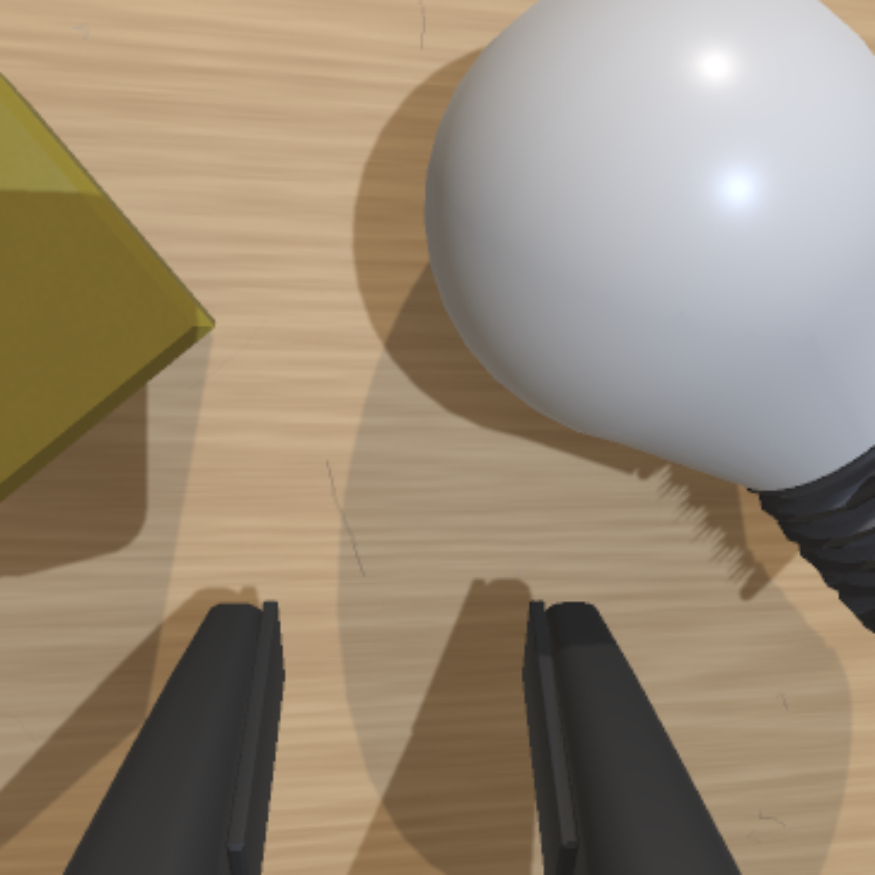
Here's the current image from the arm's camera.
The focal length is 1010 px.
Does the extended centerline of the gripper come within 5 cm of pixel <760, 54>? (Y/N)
N
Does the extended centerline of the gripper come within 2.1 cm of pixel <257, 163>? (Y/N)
N
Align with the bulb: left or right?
Right
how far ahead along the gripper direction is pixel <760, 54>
About 0.5 cm
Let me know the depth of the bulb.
About 9.1 cm
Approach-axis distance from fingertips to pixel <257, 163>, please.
About 3.9 cm
